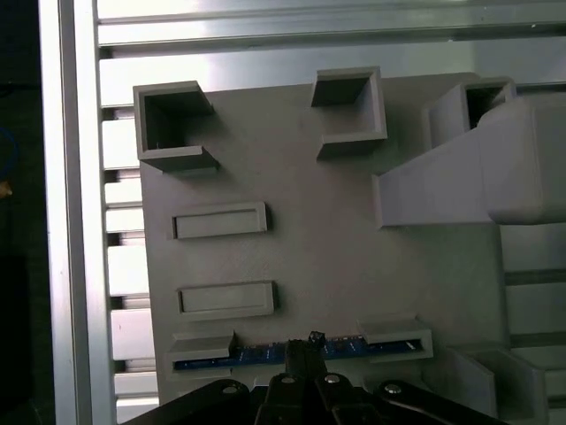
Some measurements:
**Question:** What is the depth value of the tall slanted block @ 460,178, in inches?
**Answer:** Approximately 4.1 in

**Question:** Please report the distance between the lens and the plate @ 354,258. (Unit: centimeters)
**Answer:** Approximately 21.3 cm

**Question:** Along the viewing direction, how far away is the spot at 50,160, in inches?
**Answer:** Approximately 8.6 in

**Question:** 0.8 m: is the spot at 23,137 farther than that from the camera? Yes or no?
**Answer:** Yes

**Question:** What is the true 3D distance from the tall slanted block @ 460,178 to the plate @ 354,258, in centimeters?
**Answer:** Approximately 11.6 cm

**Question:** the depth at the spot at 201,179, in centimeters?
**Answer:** Approximately 21.4 cm

